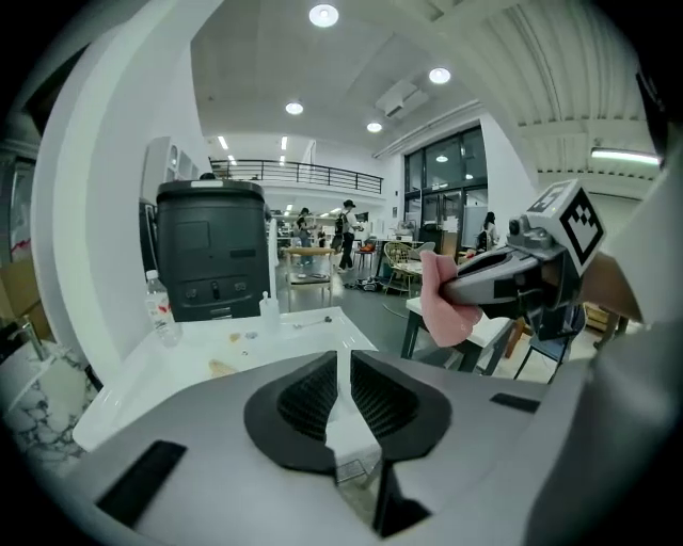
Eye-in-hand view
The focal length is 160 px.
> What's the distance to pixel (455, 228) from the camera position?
504.0 cm
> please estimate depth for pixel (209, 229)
57.8 cm
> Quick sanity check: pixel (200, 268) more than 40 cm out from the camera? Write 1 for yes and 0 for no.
1
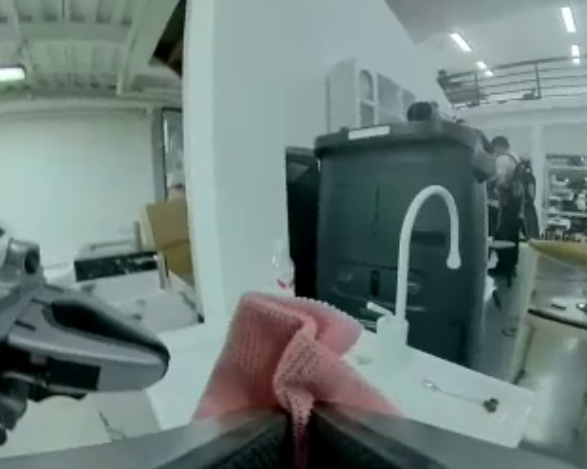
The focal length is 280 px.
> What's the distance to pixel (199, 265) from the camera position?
89.6 cm
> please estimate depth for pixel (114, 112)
300.4 cm
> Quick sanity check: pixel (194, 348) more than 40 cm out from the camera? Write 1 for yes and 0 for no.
1
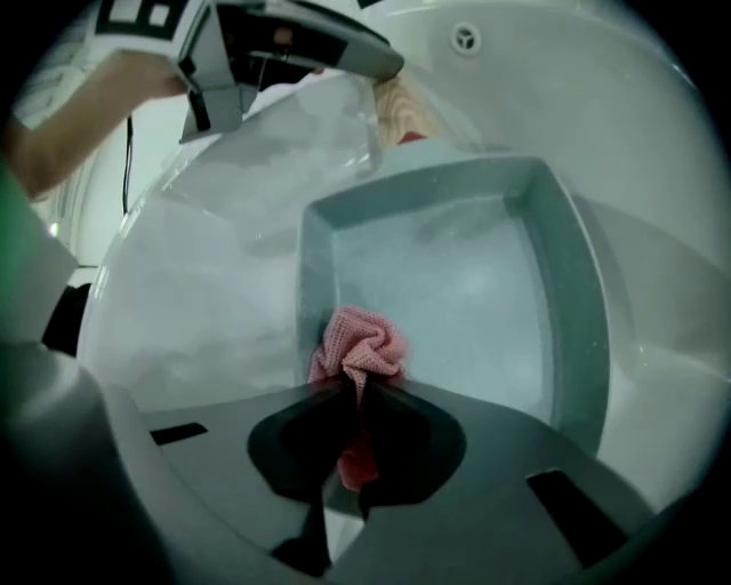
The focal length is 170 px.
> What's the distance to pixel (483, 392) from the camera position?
8.7 cm
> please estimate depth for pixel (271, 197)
17.7 cm
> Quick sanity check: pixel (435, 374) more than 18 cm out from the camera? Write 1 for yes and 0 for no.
0
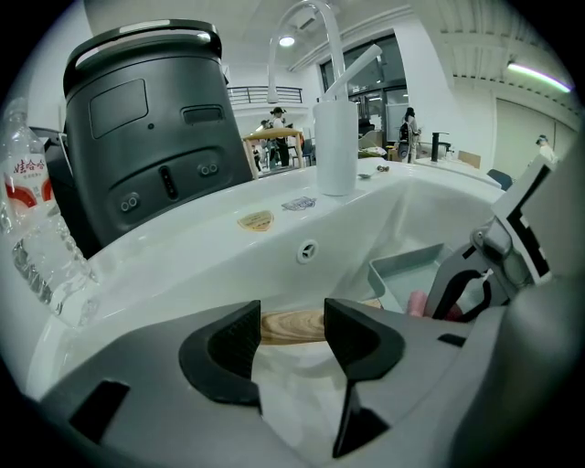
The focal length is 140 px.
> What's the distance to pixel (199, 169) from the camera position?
32.5 cm
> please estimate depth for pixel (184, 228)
14.0 cm
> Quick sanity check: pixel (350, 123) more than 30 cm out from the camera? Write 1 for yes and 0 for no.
0
